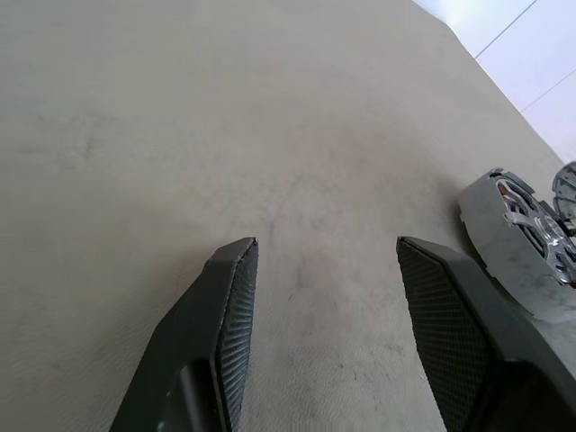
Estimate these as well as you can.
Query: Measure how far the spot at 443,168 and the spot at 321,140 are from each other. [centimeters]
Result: 9.4 centimeters
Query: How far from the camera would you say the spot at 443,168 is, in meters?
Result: 0.210 meters
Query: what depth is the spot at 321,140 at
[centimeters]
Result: 15.7 centimeters
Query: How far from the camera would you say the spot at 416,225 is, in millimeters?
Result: 158 millimeters
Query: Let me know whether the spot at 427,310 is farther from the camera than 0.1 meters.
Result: No
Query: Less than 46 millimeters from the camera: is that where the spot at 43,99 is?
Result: No
